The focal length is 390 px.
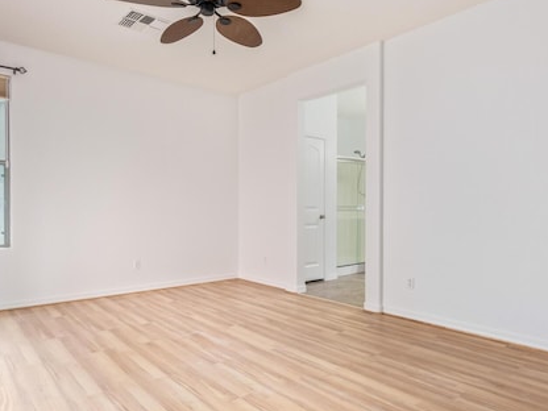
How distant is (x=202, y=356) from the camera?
290cm

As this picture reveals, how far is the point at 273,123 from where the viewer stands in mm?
5552

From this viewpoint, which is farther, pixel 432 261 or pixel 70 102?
pixel 70 102

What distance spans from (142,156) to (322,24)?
2857mm

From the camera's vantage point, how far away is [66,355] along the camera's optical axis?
2890 mm

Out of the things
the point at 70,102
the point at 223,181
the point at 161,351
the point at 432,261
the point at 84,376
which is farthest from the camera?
the point at 223,181

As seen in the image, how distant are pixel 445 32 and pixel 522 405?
3.11 metres

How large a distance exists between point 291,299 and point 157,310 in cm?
159

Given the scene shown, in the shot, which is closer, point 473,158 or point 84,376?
point 84,376

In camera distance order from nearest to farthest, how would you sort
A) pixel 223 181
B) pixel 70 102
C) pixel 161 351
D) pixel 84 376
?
pixel 84 376 → pixel 161 351 → pixel 70 102 → pixel 223 181

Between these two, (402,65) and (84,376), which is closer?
(84,376)

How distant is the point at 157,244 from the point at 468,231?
384 centimetres

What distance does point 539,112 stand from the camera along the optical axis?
3091mm

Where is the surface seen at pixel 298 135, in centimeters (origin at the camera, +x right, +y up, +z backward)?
(32, 94, -516)

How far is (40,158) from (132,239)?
4.77ft

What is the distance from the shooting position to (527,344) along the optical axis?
3107mm

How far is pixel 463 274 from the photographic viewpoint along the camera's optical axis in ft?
11.5

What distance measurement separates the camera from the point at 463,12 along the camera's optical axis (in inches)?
139

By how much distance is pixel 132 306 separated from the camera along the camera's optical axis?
4.34 metres

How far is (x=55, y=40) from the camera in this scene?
13.4 ft

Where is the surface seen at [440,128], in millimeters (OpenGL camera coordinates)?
(1572, 725, -3694)

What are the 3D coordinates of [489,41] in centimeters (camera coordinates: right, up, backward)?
(184, 140, -337)

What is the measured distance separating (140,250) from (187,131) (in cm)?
185
